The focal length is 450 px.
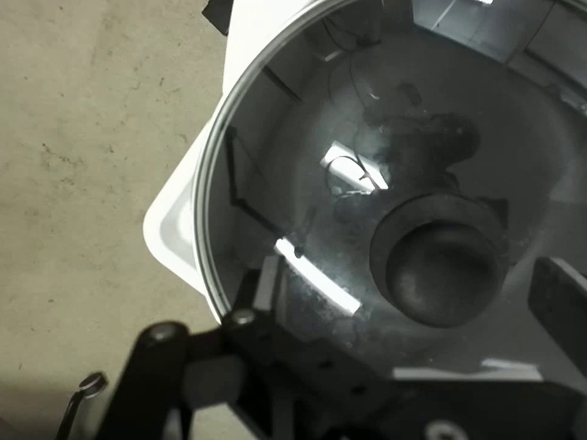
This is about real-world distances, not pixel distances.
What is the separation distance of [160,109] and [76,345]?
82.1cm

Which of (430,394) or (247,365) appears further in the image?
(247,365)

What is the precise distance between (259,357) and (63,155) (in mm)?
1378

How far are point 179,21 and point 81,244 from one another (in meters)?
0.705

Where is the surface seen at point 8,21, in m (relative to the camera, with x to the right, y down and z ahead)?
(-0.739, -0.518, 1.225)

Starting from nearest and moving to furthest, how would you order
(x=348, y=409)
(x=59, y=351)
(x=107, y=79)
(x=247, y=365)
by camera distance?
(x=348, y=409) → (x=247, y=365) → (x=107, y=79) → (x=59, y=351)

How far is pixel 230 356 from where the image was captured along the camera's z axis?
11.2 centimetres

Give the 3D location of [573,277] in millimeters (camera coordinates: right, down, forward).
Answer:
(87, 18, 134)

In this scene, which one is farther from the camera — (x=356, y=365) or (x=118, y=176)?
(x=118, y=176)

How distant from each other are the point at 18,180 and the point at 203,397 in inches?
57.89

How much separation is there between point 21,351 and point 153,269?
1.900 ft

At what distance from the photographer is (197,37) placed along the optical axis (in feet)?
3.760

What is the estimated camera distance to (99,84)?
1.228 m

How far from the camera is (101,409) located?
1527 millimetres

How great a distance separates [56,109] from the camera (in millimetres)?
1271

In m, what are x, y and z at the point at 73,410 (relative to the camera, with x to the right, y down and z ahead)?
(-0.684, 0.597, 1.452)

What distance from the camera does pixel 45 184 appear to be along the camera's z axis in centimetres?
134.4

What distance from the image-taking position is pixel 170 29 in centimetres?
115.1

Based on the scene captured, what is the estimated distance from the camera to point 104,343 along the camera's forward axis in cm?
146.4

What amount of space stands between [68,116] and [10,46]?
22.3 centimetres

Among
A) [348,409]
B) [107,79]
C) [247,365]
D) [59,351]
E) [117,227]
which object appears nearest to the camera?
[348,409]

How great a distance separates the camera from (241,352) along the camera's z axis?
4.20 inches

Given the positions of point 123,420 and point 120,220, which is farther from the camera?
point 120,220
